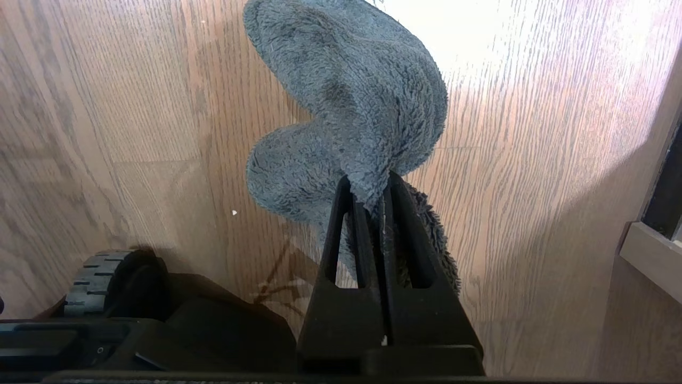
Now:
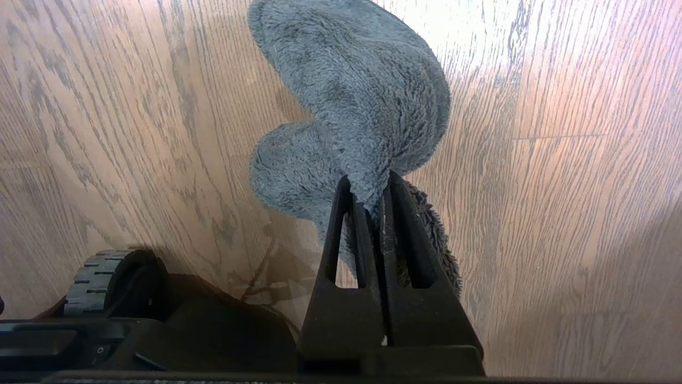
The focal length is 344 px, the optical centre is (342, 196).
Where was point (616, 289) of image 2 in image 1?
[509, 299]
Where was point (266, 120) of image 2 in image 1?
[143, 125]
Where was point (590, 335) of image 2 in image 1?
[489, 343]
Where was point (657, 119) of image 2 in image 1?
[526, 134]
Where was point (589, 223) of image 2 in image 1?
[474, 234]
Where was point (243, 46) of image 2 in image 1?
[111, 53]
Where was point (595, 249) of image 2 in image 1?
[484, 259]
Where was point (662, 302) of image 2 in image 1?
[554, 313]
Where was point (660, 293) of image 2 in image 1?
[552, 304]
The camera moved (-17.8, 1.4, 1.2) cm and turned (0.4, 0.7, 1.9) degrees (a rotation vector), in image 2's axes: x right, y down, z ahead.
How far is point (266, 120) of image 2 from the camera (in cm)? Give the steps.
In image 1: (143, 125)
Lens distortion: small
Corrected for the turn = (143, 125) rotated by (-0.4, -0.7, -1.9) degrees = (135, 134)
Disparity in x = 135 - 266 = -131 px
Pixels from centre = 135 - 342 = -207 px
Depth = (focal length * move right - pixels from centre * move ahead) / disparity = (344 * (-17.8) - (-207) * 1.2) / (-131) = (-6123.2 - (-248.4)) / (-131) = -5874.8 / (-131) = 44.8 cm
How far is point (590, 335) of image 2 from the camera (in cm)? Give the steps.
In image 1: (489, 343)
Lens distortion: small
Corrected for the turn = (489, 343) rotated by (-0.4, -0.7, -1.9) degrees = (489, 340)
Disparity in x = 489 - 590 = -101 px
Pixels from centre = 489 - 342 = 147 px
Depth = (focal length * move right - pixels from centre * move ahead) / disparity = (344 * (-17.8) - 147 * 1.2) / (-101) = (-6123.2 - 176.4) / (-101) = -6299.6 / (-101) = 62.4 cm
